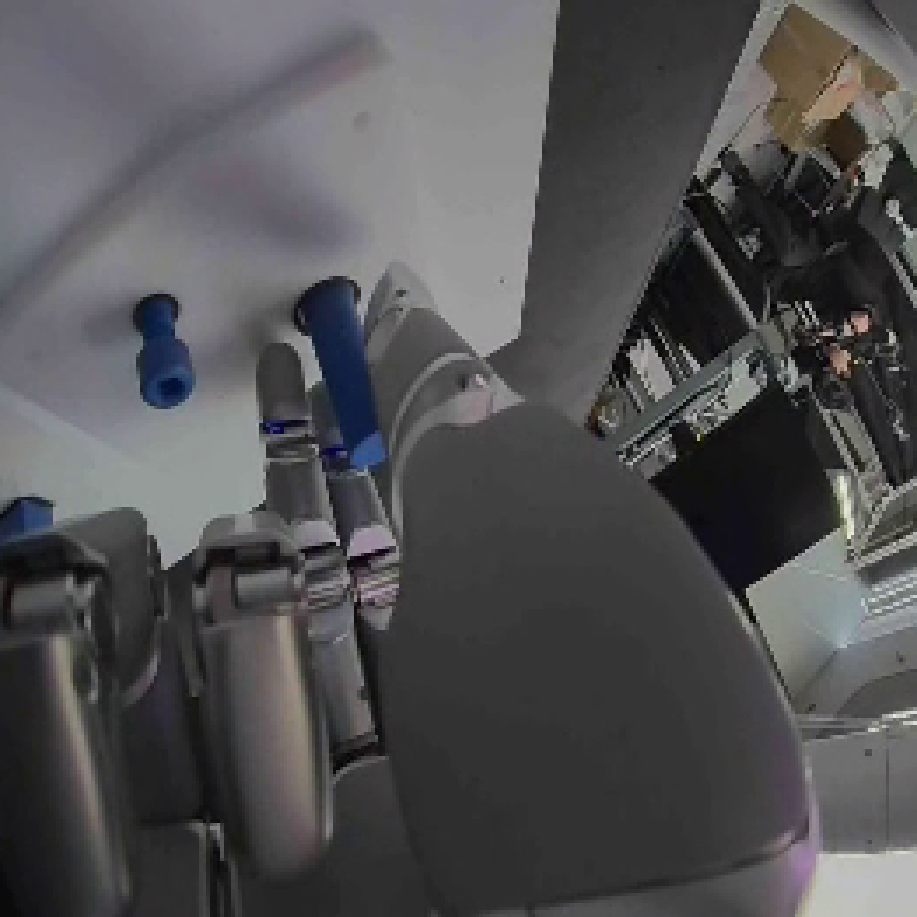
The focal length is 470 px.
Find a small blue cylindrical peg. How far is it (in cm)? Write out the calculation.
Location: (166, 372)
Opposite edges: (153, 295), (172, 409)
Apparent span = √((172 − 153)² + (409 − 295)²) = 116 px
Actual span ≈ 2.4 cm
Distance from the camera = focal length × actual span / apparent span = 470 × 2.4 / 116 = 9.7 cm
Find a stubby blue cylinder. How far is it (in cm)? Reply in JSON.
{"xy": [323, 313], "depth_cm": 12.8}
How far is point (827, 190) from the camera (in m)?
2.028
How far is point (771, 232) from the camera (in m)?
2.034
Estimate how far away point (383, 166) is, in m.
0.114
